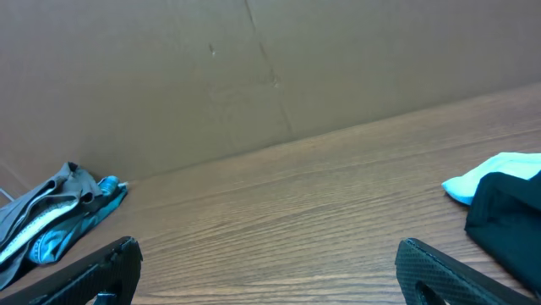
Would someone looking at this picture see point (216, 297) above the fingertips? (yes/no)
No.

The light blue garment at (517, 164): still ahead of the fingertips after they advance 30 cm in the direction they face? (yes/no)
No.

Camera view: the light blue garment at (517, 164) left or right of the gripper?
I'm going with right.

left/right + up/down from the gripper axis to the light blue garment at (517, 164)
Move 29.9 cm to the right and 7.9 cm down.

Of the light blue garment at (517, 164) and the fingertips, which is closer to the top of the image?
The light blue garment at (517, 164) is closer to the top edge than the fingertips.

